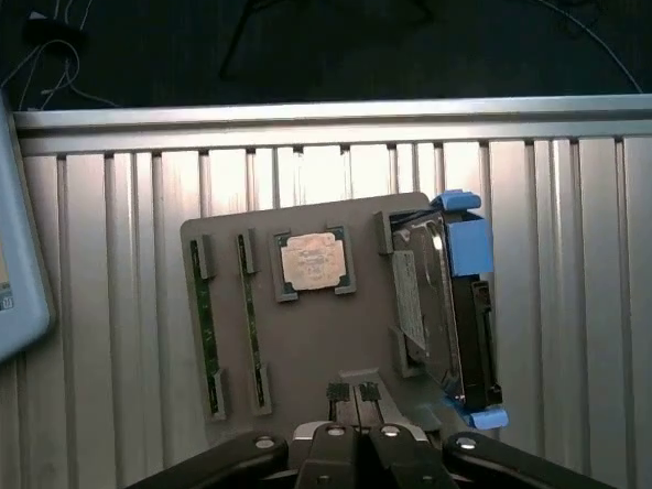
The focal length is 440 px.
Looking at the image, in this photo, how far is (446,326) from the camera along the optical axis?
21.9 cm

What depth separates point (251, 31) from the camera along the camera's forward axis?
1.182m

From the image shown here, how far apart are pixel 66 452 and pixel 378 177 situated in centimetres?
34.7

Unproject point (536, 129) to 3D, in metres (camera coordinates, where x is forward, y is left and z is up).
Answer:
(0.372, -0.181, 0.099)

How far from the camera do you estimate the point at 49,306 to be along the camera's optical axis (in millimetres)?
330

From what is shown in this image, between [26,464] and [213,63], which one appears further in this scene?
[213,63]

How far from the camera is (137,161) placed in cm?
36.3

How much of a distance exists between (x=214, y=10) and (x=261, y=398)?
1.169m

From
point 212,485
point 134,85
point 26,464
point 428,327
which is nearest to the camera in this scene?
point 212,485

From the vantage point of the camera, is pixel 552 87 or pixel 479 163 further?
pixel 552 87

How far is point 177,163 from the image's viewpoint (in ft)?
1.197

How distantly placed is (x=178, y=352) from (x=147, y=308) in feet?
0.149

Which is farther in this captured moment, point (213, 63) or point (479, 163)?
point (213, 63)

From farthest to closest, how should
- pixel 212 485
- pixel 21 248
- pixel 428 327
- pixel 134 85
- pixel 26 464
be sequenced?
pixel 134 85
pixel 26 464
pixel 21 248
pixel 428 327
pixel 212 485

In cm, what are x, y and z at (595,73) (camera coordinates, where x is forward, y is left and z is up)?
(122.4, -76.2, 48.5)

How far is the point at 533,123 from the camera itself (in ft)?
1.224

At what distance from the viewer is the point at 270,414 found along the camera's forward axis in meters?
0.352

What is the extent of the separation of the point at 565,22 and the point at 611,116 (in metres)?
1.089

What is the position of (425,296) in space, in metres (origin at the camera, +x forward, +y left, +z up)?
(0.248, -0.057, -0.030)

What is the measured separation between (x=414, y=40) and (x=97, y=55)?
34.29 inches

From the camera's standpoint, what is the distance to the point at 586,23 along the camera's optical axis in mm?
1233

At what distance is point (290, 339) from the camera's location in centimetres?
35.4

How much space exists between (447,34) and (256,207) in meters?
1.080
